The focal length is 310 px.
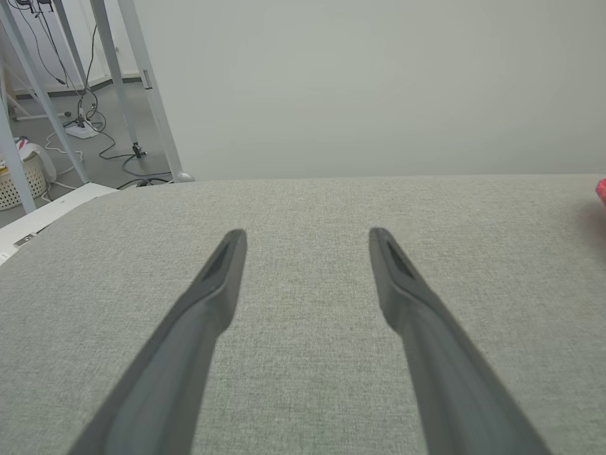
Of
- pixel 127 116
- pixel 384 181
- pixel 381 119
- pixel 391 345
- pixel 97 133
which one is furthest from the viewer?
pixel 97 133

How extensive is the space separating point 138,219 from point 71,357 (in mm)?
152

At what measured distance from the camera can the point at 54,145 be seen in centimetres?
136.1

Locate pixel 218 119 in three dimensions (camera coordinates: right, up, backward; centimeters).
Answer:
(-15.6, 20.0, -55.9)

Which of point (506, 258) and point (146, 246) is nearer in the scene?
point (506, 258)

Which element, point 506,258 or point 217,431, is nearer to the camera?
point 217,431

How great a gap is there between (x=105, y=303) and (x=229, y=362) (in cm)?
10.9

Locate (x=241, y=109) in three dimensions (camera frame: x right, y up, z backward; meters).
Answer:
(-0.110, 0.213, -0.545)

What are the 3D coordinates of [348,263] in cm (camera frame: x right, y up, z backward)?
(3.4, -2.7, -23.5)

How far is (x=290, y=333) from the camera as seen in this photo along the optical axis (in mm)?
186

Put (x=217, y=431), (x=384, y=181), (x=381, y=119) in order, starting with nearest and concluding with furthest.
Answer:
(x=217, y=431)
(x=384, y=181)
(x=381, y=119)

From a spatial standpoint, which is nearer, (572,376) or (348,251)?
(572,376)

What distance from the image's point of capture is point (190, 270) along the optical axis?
0.23 metres

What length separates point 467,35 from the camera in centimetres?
45.6

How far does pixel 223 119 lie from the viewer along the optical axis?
0.56 metres

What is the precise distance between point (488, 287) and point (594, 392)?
0.07 metres

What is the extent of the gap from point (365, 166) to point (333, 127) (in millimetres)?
99

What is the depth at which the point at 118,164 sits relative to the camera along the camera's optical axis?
46.62 inches

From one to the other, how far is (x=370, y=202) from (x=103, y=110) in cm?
206.7

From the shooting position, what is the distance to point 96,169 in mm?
1158

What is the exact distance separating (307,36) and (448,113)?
27.1 centimetres

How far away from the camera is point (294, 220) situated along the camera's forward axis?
0.928ft

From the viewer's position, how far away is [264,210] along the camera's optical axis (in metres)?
0.30
